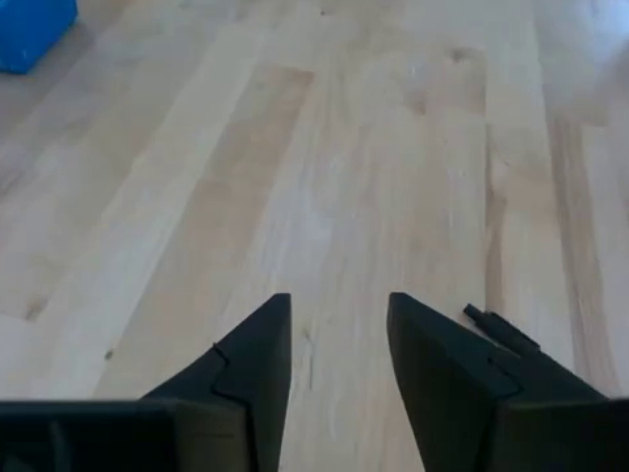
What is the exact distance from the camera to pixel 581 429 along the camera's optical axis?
43 millimetres

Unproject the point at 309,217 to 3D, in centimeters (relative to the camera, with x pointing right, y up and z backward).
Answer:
(-0.4, 1.1, -26.7)

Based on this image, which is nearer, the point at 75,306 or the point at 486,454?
the point at 486,454

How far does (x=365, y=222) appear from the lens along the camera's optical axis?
0.267m

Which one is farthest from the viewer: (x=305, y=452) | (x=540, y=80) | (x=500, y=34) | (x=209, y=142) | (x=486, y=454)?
(x=500, y=34)

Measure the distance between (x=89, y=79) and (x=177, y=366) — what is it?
24.5cm

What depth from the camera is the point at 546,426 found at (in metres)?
0.048

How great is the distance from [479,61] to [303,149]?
0.191m

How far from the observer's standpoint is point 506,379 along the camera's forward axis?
63 mm

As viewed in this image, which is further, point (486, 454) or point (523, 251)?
point (523, 251)

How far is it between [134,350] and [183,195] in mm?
102

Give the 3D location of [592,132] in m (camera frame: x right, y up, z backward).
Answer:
(0.214, 0.080, -0.332)

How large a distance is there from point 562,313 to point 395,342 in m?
0.190

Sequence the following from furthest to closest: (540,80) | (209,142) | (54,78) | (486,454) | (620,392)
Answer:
1. (540,80)
2. (54,78)
3. (209,142)
4. (620,392)
5. (486,454)

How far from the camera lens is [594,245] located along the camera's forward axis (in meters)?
0.271

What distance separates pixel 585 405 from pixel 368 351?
183 millimetres

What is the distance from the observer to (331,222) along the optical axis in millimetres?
265

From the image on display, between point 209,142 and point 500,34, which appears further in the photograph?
point 500,34

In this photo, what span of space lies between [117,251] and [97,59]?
191 mm

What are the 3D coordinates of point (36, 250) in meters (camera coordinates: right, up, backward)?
(-0.161, -0.008, -0.239)

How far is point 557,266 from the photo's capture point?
260 millimetres

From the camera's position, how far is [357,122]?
0.319 meters

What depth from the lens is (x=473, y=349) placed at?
7.4 centimetres
